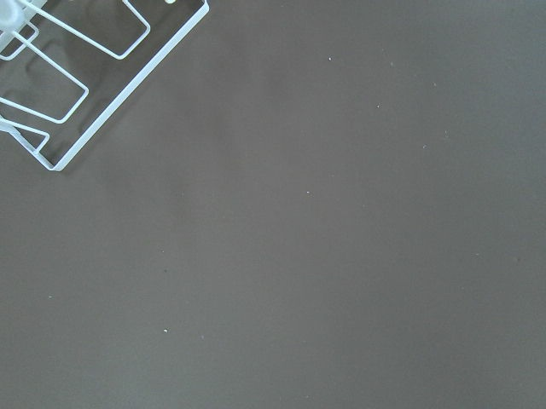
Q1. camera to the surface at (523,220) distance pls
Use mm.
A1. 388 millimeters

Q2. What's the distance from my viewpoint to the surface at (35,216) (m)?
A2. 0.408 meters

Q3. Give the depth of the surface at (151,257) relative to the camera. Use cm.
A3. 40.4 centimeters

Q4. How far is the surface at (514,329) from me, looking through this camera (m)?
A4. 0.392 meters

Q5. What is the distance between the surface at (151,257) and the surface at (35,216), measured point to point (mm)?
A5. 128 millimeters

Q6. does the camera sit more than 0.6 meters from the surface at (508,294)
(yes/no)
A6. no

